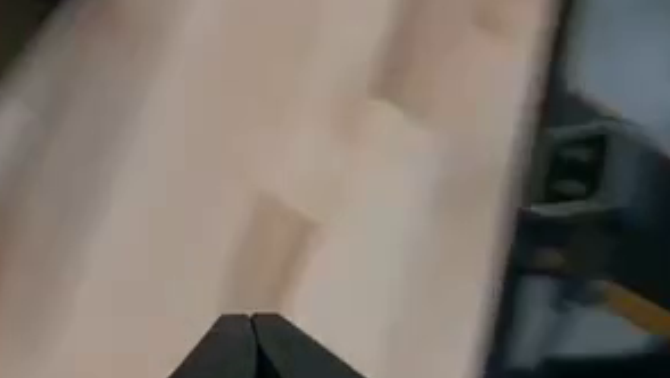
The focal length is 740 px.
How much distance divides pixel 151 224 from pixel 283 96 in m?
0.084

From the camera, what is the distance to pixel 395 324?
12.85 inches

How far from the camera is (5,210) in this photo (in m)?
0.232

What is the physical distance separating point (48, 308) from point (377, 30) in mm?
200

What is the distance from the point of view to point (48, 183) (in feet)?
0.799

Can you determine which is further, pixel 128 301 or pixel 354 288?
pixel 354 288

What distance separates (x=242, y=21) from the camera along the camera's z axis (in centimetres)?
30.9

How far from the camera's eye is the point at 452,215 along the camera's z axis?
361 millimetres

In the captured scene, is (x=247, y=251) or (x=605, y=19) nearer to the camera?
(x=247, y=251)

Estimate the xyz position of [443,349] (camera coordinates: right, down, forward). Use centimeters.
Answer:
(4.6, 7.2, 34.1)

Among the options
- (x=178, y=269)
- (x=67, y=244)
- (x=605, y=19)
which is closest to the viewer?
(x=67, y=244)

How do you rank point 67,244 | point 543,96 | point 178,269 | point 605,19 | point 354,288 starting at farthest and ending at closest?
point 605,19 > point 543,96 > point 354,288 > point 178,269 > point 67,244

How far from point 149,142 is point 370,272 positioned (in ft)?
0.369

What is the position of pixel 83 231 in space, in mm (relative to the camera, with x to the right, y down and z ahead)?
(-88, 15, 248)

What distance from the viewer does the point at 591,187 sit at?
0.354m

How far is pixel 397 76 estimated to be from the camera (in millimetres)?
357

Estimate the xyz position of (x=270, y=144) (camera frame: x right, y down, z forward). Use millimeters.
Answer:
(-27, -18, 305)

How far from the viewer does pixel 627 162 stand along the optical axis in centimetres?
35.5

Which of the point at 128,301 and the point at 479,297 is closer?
the point at 128,301

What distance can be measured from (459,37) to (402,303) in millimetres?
142

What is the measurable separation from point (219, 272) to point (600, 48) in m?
1.950

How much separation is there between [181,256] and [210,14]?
0.101 m

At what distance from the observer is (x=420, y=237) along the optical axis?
1.134 ft
